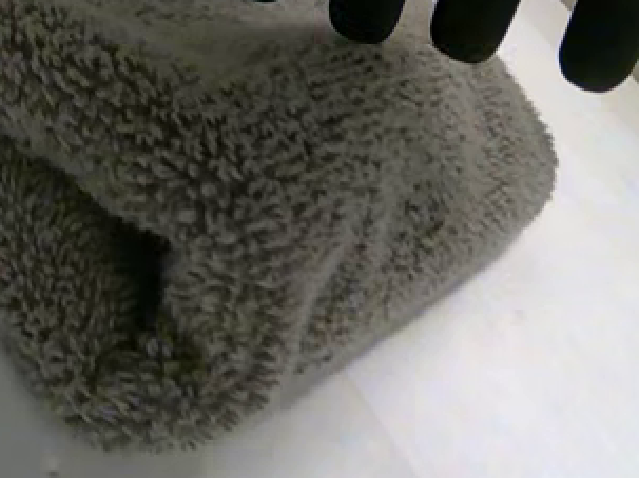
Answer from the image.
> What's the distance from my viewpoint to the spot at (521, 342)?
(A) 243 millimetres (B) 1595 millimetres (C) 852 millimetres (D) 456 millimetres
(A)
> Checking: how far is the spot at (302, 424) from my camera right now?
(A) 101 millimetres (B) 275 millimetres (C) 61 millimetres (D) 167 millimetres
(D)
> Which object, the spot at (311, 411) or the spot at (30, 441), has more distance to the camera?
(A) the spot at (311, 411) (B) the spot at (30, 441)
(A)
